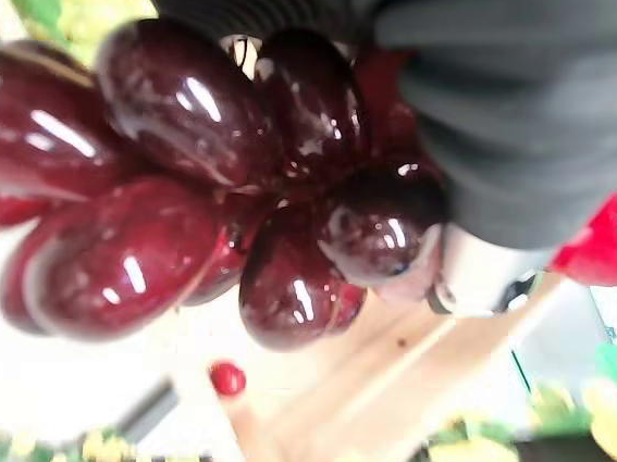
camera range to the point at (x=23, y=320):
11 cm
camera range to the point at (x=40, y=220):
9 cm
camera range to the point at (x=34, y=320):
11 cm
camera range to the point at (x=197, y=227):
9 cm
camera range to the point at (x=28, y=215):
10 cm
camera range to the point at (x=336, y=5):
8 cm
